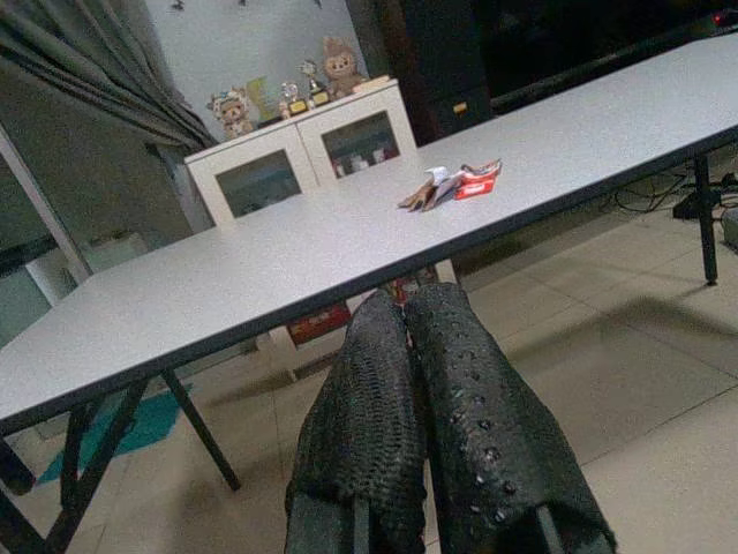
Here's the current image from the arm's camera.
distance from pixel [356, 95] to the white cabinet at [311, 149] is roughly 0.2 m
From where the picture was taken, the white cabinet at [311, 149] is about 1.4 m away.
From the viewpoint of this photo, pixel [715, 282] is 1.3 m away.
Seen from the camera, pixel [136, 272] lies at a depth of 0.9 m.
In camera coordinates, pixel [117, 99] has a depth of 1.5 m.
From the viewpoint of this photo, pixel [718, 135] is 0.6 m away.
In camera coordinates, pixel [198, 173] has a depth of 1.4 m.
